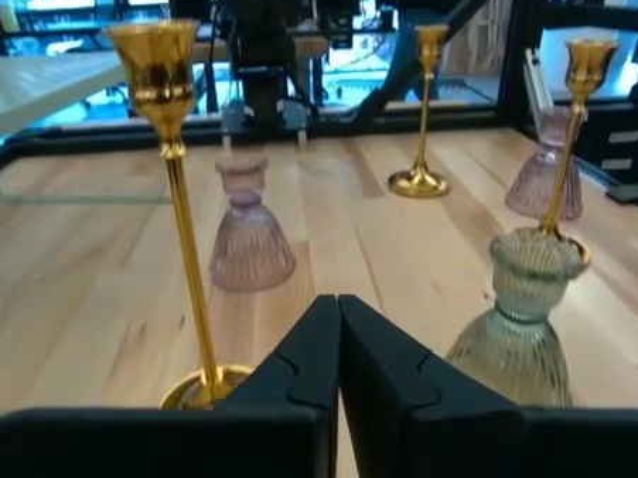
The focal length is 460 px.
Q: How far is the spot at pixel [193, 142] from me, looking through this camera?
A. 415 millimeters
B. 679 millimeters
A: B. 679 millimeters
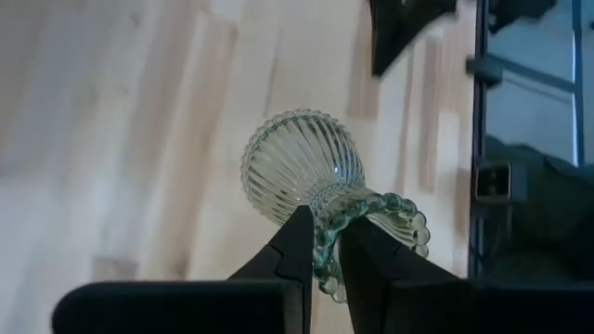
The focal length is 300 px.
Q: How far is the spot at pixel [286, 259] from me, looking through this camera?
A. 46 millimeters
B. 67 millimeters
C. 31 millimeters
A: B. 67 millimeters
